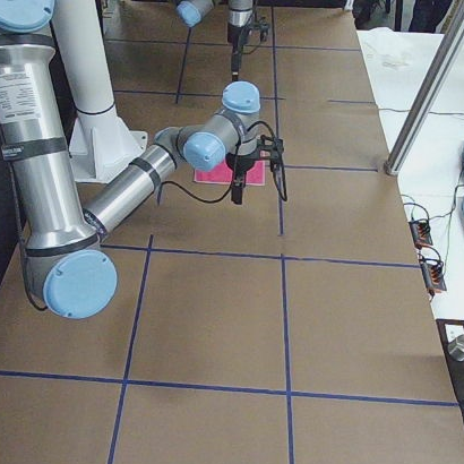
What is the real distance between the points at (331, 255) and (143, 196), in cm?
63.3
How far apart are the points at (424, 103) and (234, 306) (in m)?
0.804
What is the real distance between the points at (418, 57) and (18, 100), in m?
2.143
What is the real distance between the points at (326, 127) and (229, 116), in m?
0.885
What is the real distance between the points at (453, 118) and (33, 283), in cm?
186.3
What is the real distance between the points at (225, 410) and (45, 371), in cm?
45.2
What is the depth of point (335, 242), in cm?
126.9
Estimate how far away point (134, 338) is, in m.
1.088
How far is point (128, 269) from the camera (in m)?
1.210
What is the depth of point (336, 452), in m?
0.931
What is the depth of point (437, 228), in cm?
143.2
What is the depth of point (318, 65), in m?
1.847
